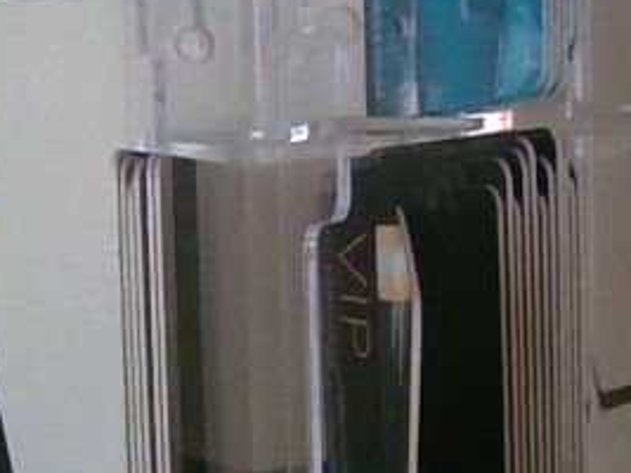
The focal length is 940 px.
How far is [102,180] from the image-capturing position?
0.175 meters

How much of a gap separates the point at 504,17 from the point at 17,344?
0.108m

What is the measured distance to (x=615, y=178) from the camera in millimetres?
190

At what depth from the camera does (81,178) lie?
0.573 ft

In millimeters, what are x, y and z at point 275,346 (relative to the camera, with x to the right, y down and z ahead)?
(-7, 21, 177)

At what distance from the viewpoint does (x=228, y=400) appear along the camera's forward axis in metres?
0.177

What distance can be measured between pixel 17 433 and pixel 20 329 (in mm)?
19

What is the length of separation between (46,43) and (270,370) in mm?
72

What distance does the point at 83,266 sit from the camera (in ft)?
0.575

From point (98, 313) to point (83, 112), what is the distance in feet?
0.121

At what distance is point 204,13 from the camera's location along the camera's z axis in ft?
0.578

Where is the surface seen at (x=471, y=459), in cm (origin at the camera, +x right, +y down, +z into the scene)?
(1.8, 2.5, 10.4)

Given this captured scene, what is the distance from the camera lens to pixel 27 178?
0.568 ft

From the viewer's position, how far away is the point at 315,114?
0.589ft

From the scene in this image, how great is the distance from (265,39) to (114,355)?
66 millimetres

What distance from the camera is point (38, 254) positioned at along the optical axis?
17.4cm

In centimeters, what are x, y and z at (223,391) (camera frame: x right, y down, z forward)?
(-1.7, 2.9, 17.7)
